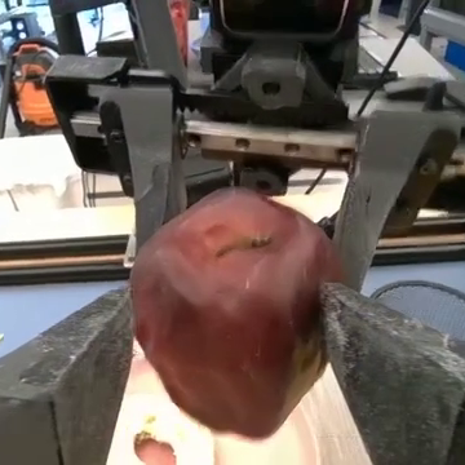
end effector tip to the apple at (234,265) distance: 1.2 cm
